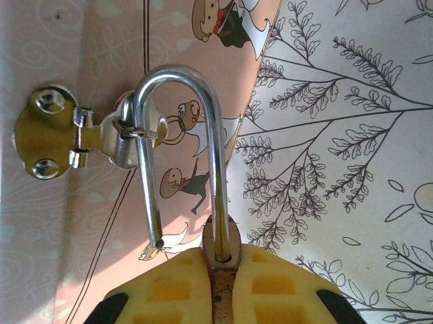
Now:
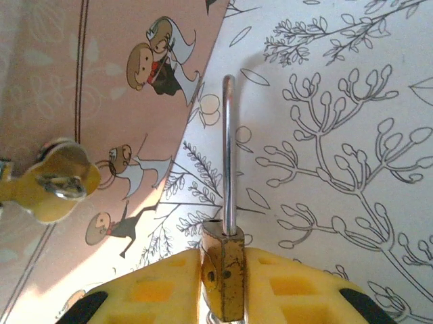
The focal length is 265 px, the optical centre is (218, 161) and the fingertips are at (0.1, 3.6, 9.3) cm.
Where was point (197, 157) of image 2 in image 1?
[358, 53]
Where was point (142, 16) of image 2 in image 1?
out of view
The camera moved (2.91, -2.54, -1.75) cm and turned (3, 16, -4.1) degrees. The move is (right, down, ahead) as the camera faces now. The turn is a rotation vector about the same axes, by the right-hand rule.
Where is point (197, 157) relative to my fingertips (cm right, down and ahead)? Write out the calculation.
Match in image 1: (358, 53)
Lens distortion: small
With the camera's turn undone = (358, 53) rotated by (-3, -16, 4.1) degrees = (278, 85)
Parallax in x = 278 − 197 = 81 px
Pixels from centre = 278 − 218 = 60 px
Depth = (focal length × move right − pixels from centre × move ahead) ÷ parallax = (265 × 2.91 − 60 × (-1.75)) ÷ 81 = (771.15 − (-105)) ÷ 81 = 876.15 ÷ 81 = 10.8 cm
Right of the camera = (x − centre x) × depth ÷ focal length = (197 − 218) × 10.8 ÷ 265 = -0.9 cm
Down from the camera = (y − centre y) × depth ÷ focal length = (157 − 161) × 10.8 ÷ 265 = -0.2 cm
Offset = (right, down, depth) − fingertips = (-0.9, -0.2, 10.8) − (0.1, 3.6, 9.3) = (-1.0, -3.8, 1.5) cm
Between the fingers? no
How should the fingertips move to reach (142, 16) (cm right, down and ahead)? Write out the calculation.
Match in image 1: out of view, so can't triangulate
Depth by eye ≈ 7.5 cm
Right of the camera = (x − centre x) × depth ÷ focal length = (142 − 218) × 7.5 ÷ 265 = -2.2 cm
Down from the camera = (y − centre y) × depth ÷ focal length = (16 − 161) × 7.5 ÷ 265 = -4.1 cm
Offset = (right, down, depth) − fingertips = (-2.2, -4.1, 7.5) − (0.1, 3.6, 9.3) = (-2.3, -7.7, -1.8) cm
Between the fingers? no
